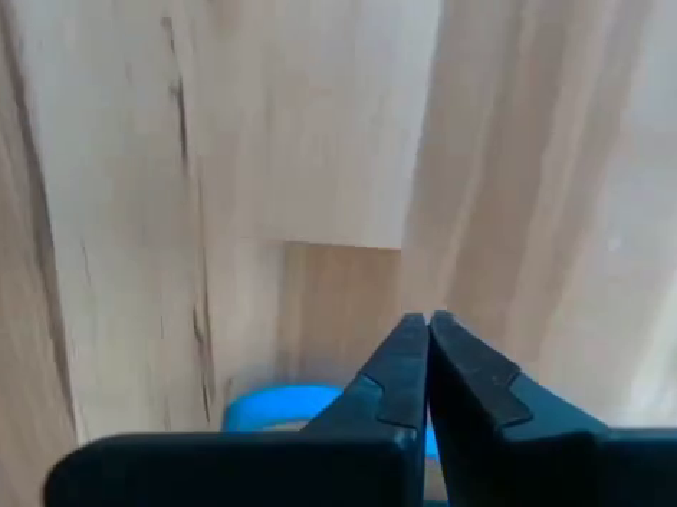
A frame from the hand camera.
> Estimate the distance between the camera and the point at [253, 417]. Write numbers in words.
thirteen centimetres
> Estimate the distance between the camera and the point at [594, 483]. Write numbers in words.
three centimetres
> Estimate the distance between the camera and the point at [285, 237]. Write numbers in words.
twelve centimetres
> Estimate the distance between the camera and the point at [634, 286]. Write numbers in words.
thirteen centimetres
